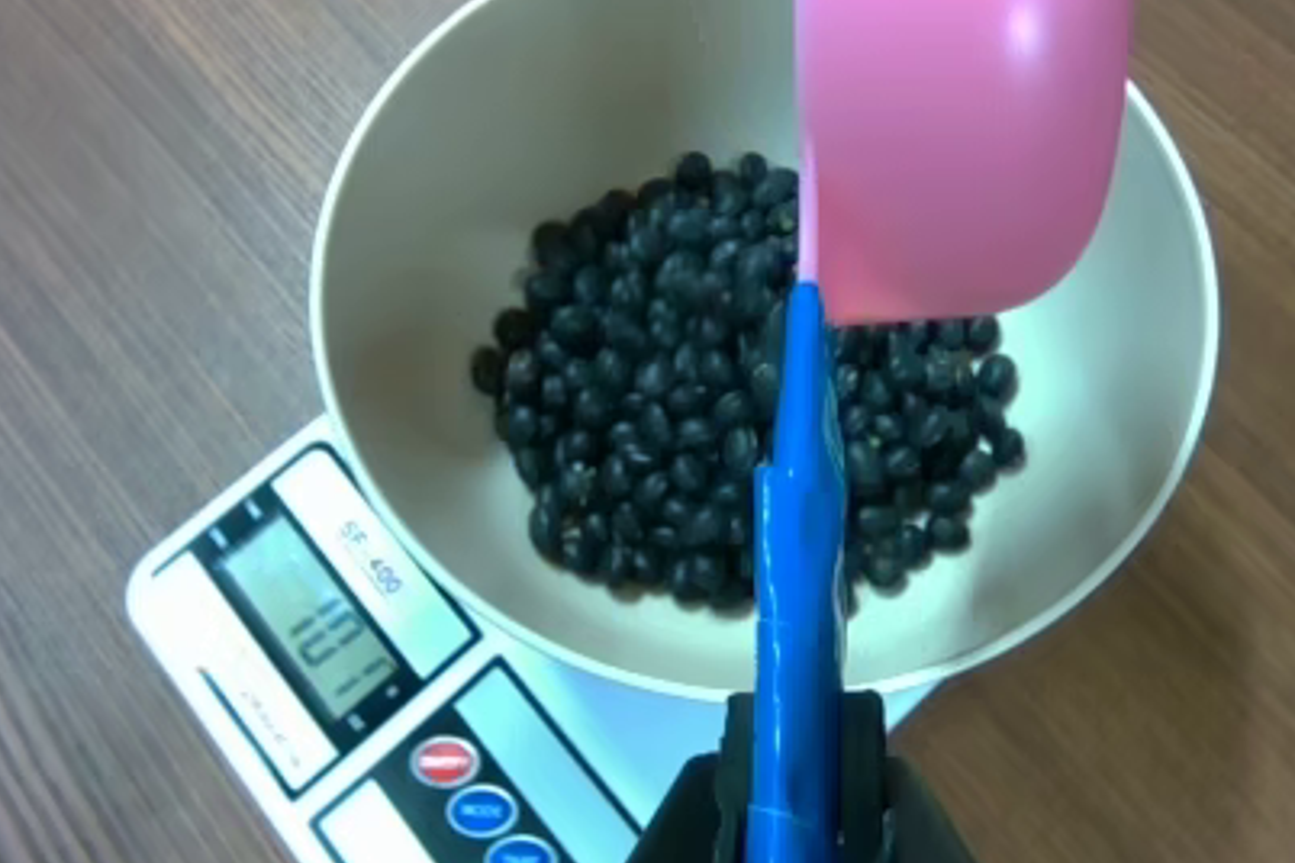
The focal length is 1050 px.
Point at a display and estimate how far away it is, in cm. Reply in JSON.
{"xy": [326, 642], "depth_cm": 24.5}
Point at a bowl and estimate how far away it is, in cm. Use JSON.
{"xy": [607, 69], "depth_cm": 24.3}
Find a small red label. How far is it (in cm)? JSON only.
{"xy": [442, 761], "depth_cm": 23.6}
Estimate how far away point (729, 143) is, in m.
0.27
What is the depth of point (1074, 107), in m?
0.11
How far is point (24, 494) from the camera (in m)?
0.28
